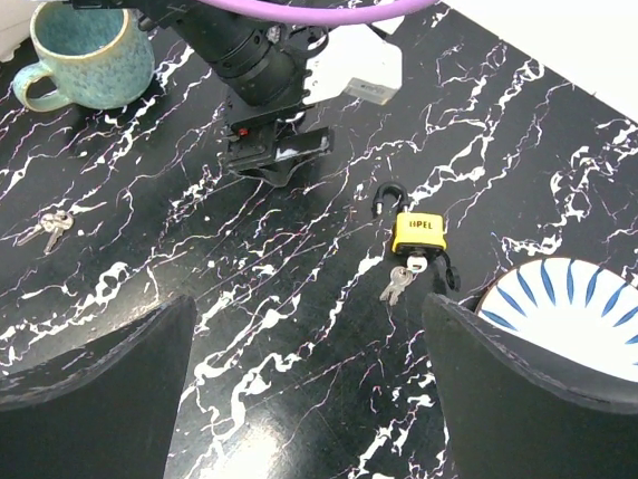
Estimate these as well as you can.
1. How far away from the viewer does the yellow padlock at column 418, row 231 sit? Reply in plain English.
I'd say 16.7 inches.
2. How much distance separates the camera from the blue-striped plate at column 578, row 312? Reply in plain English.
That's 16.8 inches.
3. Are the camera and the teal mug at column 81, row 42 separated by more than 10 inches?
Yes.
4. Given the key at column 395, row 284 and the surface at column 628, row 104, return the one closer to the camera. Reply in plain English.
The key at column 395, row 284.
5. Is the surface at column 34, row 102 or is the surface at column 524, row 446 the farther one from the camera? Reply in plain English.
The surface at column 34, row 102 is further.
6. distance from camera to the surface at column 302, row 183? Reply in plain English.
18.3 inches.
7. i need the depth for the surface at column 375, row 454
Reply in plain English.
About 15.0 inches.
8. The yellow padlock at column 418, row 231 and the surface at column 34, row 102: distance? Reply in plain English.
roughly 15.8 inches
